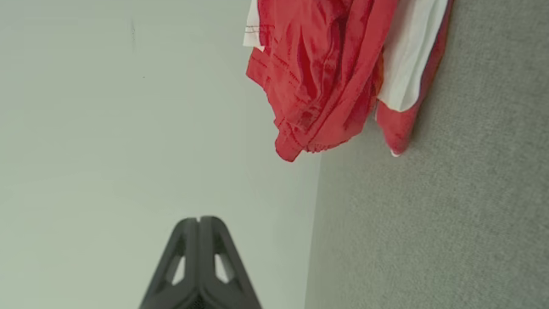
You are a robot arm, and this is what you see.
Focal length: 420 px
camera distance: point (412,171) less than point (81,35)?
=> Yes
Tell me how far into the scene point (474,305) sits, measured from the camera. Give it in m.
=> 0.214
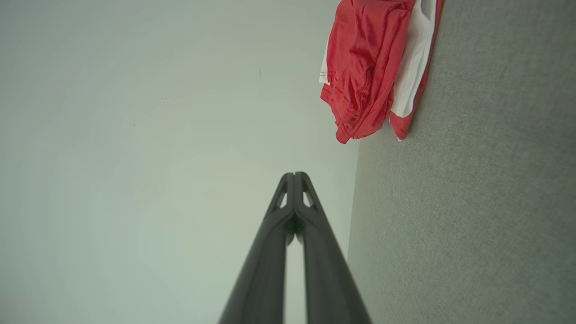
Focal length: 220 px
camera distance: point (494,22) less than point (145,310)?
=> Yes
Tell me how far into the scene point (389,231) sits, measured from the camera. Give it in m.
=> 0.309
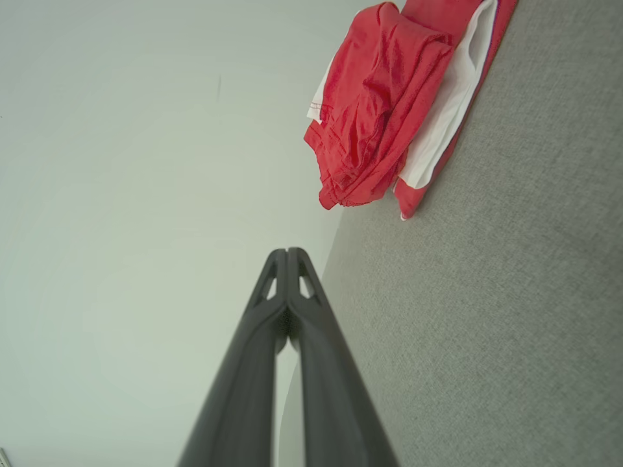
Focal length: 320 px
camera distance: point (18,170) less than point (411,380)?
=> No
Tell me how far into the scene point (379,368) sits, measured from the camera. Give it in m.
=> 0.292
